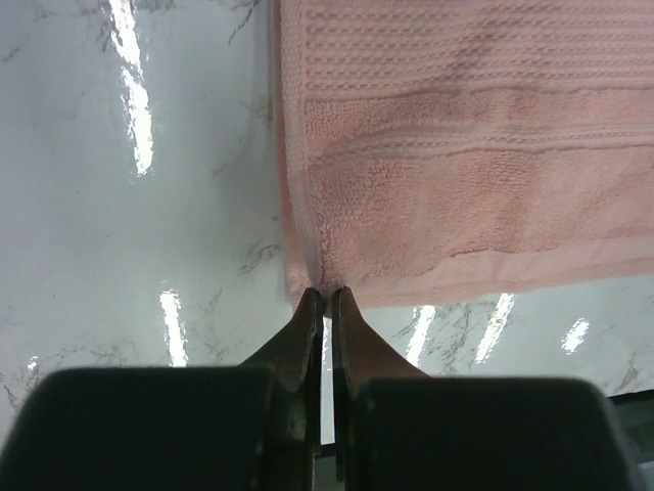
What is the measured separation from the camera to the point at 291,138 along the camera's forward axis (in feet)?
0.44

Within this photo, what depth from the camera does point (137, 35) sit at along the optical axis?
112mm

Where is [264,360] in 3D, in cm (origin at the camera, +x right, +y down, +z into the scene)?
(-1.4, 2.3, 8.3)

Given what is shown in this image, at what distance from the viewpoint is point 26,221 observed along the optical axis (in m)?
0.13

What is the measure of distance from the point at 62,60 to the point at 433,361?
0.21m

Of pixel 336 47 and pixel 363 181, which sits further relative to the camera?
pixel 363 181

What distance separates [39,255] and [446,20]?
16.0 centimetres

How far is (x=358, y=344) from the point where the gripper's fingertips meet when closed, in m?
0.06

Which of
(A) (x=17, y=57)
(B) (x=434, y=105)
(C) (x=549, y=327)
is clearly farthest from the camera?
(C) (x=549, y=327)

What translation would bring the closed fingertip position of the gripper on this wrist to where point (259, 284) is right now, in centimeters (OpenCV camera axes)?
(-3.0, -0.3, 2.1)

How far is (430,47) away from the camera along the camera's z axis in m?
0.13

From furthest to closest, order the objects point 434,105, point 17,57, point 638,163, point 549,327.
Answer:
1. point 549,327
2. point 638,163
3. point 434,105
4. point 17,57

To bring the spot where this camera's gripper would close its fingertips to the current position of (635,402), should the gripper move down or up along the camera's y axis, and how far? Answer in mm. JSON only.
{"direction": "down", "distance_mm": 109}

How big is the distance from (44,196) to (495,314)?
21.2cm

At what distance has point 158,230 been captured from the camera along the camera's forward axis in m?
0.15

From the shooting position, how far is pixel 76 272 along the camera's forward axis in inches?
5.81

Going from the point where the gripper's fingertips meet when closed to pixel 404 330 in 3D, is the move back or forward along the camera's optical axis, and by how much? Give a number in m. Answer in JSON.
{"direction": "forward", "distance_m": 0.060}

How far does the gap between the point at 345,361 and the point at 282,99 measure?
88 mm

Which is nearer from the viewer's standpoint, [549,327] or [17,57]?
[17,57]

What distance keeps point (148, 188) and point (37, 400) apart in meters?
0.11

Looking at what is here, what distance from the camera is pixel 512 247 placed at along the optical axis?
0.587 ft

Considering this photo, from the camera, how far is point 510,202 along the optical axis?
165 millimetres

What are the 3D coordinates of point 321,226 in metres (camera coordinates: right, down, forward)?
(-0.004, -0.008, 0.147)

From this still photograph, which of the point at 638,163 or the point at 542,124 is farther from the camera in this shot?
the point at 638,163

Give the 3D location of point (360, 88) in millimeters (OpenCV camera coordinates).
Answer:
(9, -52, 132)

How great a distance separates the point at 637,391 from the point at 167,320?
0.36m

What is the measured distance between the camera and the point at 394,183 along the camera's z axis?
0.15 metres
